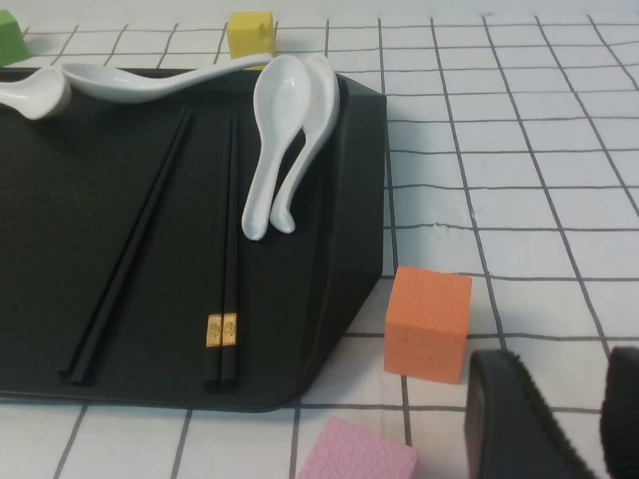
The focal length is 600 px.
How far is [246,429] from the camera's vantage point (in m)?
0.259

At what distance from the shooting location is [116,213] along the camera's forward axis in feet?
1.198

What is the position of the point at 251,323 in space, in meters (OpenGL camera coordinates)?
(-0.034, -0.042, -0.300)

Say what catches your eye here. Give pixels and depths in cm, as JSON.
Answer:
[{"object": "orange cube", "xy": [427, 322], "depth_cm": 25.5}]

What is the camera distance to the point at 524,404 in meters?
0.091

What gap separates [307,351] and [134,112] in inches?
10.19

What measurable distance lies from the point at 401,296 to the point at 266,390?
0.242 feet

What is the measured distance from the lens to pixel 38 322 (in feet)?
0.993

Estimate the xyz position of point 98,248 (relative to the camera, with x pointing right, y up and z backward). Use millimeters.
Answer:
(-126, -5, -343)

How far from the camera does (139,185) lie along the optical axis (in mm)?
383

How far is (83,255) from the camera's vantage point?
338mm

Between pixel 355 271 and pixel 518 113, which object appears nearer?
pixel 355 271

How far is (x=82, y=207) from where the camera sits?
370 mm

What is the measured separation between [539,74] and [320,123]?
21.1 centimetres

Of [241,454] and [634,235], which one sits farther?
[634,235]

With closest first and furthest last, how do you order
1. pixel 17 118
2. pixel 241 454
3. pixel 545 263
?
pixel 241 454
pixel 545 263
pixel 17 118

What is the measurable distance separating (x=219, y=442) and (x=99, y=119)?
0.936 ft

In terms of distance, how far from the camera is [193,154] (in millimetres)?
408
